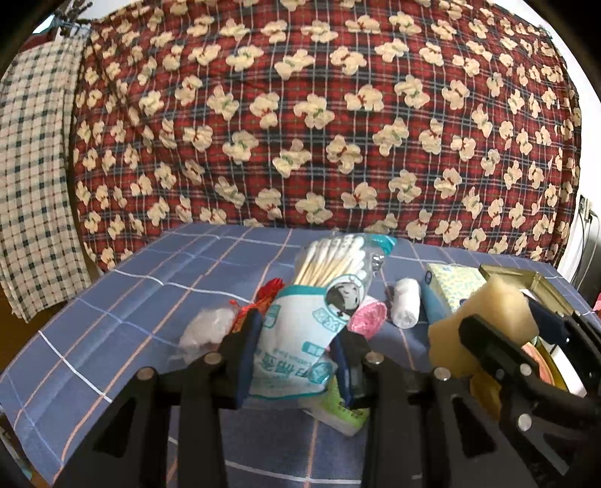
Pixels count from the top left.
Query: At what distance from the camera does the white roll @ (x=406, y=302) appear in cm? Leave out the unit.
Result: 23.6
Query: Does the blue checked tablecloth @ (x=124, y=300) appear closer to the camera than point (x=412, y=244) in this picture? Return a boolean.
Result: True
Query: Give me the depth of point (x=245, y=320). [cm] Leave out the unit.
Result: 10.7
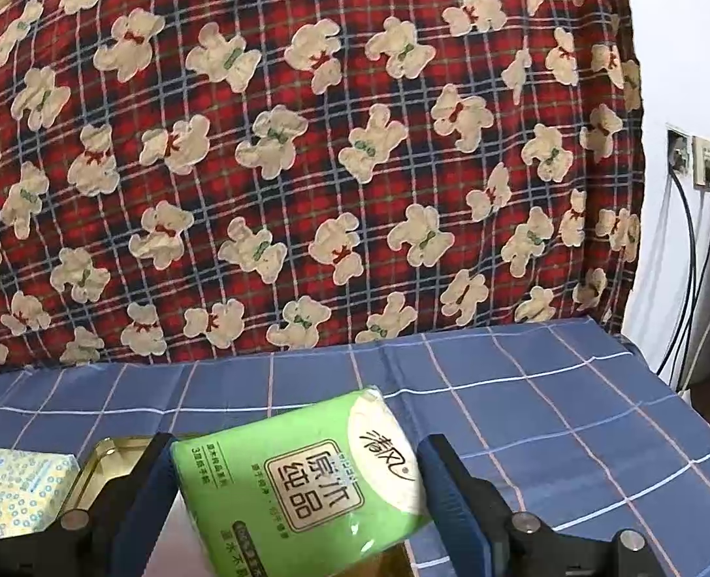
Query: At what distance from the camera does the green tissue pack @ (x=299, y=498) appear in cm? Leave out the unit.
Result: 9.2
Query: Does point (x=525, y=365) appear closer to the camera than point (x=93, y=187) in this picture? Return a boolean.
Result: False
Query: Give me the depth of point (x=527, y=388). [cm] Leave out the unit.
Result: 37.3
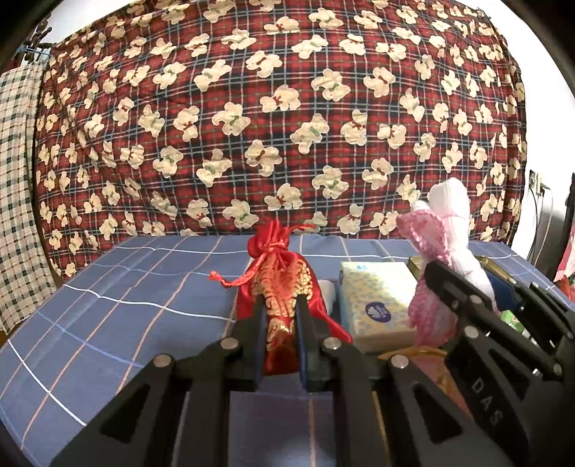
Query: At what distance from the camera does the red bear-print quilt @ (x=280, y=115) appear in cm? Leave out the unit.
Result: 36.6
Query: Does point (x=375, y=345) appear closer to the camera than the yellow-blue tissue pack @ (x=377, y=305) in this picture? Return a boolean.
Result: True
Query: Give me the depth of the cloth @ (x=126, y=305). [cm] Leave out the unit.
Result: 24.4
